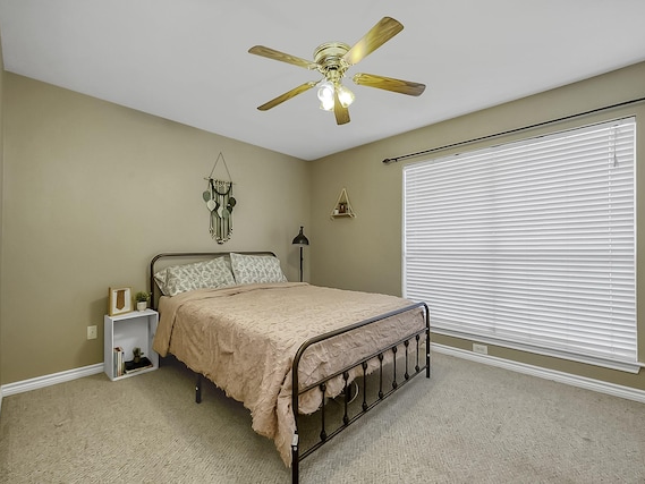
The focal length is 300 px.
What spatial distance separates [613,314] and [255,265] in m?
3.35

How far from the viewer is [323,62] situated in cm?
183

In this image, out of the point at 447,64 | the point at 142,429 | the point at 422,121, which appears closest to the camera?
the point at 142,429

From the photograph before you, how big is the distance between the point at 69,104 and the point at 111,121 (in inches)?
13.0

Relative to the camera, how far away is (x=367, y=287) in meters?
4.15

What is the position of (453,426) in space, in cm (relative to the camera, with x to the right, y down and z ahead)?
(87, 123, 208)

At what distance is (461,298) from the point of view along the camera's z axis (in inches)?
133

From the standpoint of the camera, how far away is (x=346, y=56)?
170 centimetres

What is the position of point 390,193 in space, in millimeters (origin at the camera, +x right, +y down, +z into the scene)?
(845, -616, 3905)

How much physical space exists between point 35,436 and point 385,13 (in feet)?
11.1

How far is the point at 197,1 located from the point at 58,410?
2.88 metres

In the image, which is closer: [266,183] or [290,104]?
[290,104]

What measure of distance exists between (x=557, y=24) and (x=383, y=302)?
2222 millimetres

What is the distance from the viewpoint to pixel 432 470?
65.8 inches

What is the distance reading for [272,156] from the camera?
4.36m

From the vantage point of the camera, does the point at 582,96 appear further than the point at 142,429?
Yes

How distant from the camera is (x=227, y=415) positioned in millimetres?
2132

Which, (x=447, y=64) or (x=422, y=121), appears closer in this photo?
(x=447, y=64)

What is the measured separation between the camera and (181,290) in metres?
2.91

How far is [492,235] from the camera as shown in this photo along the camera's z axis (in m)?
3.17

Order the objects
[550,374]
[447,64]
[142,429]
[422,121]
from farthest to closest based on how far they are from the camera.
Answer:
1. [422,121]
2. [550,374]
3. [447,64]
4. [142,429]

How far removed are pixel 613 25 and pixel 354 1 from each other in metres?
1.69

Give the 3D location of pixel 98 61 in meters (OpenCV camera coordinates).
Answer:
(-1.71, -1.37, 2.22)
